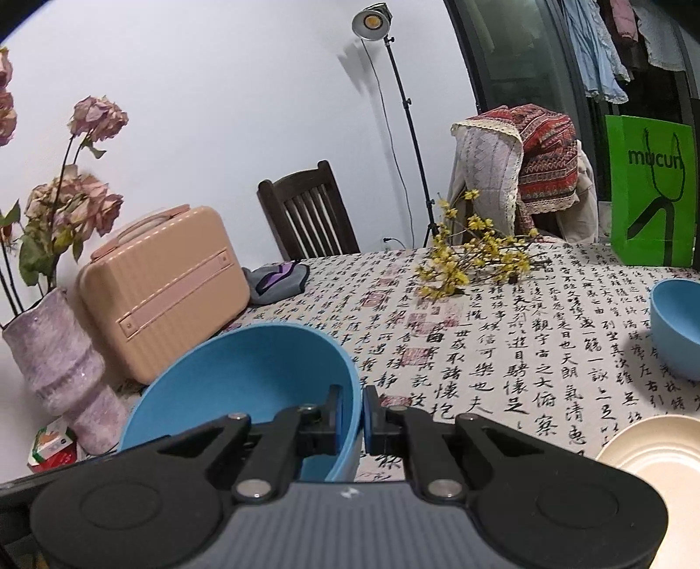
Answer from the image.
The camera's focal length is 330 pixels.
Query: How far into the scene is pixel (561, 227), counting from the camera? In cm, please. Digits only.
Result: 101.7
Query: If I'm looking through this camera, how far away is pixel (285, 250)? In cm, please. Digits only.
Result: 103.4
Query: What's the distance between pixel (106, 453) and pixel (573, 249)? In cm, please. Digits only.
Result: 92.0
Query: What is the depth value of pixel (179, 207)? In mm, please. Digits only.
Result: 532
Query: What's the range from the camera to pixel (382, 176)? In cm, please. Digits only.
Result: 173.3
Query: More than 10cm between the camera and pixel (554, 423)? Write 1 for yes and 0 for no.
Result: 1
